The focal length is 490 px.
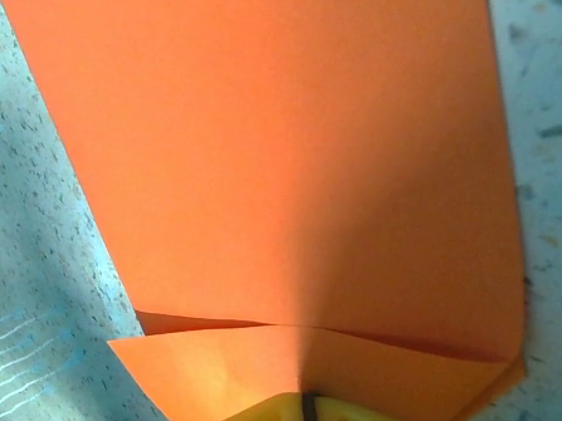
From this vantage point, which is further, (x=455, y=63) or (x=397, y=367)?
(x=397, y=367)

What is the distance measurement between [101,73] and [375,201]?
65 millimetres

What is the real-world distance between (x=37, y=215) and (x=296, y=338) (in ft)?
0.368

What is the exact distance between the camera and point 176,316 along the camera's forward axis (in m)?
0.117

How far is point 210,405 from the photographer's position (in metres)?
0.120

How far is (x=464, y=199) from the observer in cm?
5.6

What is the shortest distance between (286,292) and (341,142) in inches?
1.21

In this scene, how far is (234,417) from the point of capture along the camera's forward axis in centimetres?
7.7

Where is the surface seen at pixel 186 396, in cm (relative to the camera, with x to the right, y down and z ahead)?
(-2.5, 4.9, 12.8)

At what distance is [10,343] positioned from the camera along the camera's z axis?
272mm

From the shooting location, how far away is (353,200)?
68 millimetres

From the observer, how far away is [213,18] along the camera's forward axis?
0.074 m

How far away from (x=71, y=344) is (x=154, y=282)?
0.093m

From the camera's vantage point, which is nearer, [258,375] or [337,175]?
[337,175]

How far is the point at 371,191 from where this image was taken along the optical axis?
0.213 feet

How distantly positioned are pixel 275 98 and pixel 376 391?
0.048 meters

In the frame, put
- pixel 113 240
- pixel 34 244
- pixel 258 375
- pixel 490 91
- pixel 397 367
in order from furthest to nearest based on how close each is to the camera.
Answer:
pixel 34 244 > pixel 113 240 > pixel 258 375 > pixel 397 367 > pixel 490 91

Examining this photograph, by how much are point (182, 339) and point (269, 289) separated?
0.136ft

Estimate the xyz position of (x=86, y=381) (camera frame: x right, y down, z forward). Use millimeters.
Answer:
(-77, 68, 195)

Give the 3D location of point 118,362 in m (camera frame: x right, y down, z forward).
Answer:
(-0.053, 0.049, 0.160)

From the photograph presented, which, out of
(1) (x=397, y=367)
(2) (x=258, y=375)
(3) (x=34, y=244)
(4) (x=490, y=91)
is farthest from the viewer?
(3) (x=34, y=244)

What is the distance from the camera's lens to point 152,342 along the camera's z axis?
132 mm

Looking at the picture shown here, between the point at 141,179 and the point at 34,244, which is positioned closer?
the point at 141,179
